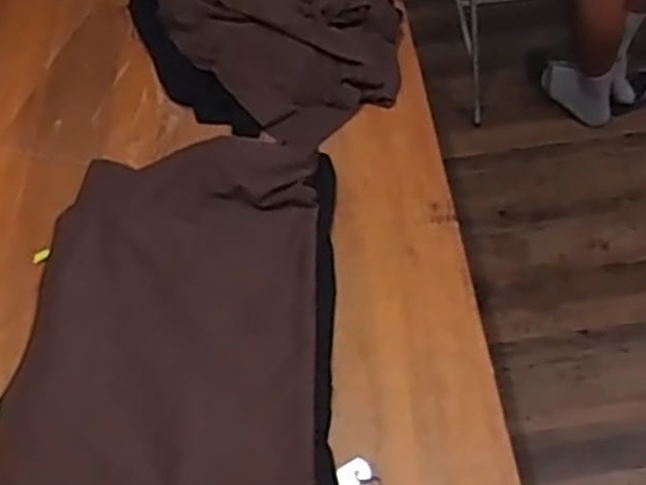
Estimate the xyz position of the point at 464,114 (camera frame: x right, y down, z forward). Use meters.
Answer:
(0.402, -0.361, 2.158)

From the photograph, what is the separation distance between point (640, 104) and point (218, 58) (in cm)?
149.4

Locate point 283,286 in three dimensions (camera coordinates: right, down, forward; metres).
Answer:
(-0.047, 0.054, 0.946)

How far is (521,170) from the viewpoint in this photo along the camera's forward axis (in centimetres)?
200.9

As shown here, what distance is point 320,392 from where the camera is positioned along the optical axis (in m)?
0.856

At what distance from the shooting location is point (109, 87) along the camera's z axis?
1194 mm

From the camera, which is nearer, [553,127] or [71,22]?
[71,22]

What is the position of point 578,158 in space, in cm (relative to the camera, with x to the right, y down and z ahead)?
(69.9, -23.1, 204.0)

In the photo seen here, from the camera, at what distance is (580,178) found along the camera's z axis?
2001 millimetres

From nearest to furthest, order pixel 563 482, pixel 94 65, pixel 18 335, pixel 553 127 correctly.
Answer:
1. pixel 18 335
2. pixel 94 65
3. pixel 563 482
4. pixel 553 127

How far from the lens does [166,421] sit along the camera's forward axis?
0.861m

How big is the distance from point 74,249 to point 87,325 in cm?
11.1

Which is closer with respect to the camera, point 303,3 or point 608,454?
point 303,3

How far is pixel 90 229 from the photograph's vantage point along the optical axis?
1.018m

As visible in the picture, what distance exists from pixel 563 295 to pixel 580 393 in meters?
0.258

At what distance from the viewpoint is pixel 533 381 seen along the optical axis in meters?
1.677

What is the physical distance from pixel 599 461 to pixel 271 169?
1031mm

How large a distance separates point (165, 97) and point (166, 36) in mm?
101

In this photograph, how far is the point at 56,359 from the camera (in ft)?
3.032

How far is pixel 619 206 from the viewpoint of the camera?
195.5 centimetres

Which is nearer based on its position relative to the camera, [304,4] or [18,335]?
[18,335]

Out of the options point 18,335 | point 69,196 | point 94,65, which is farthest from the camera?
point 94,65

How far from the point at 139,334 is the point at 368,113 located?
1.412ft
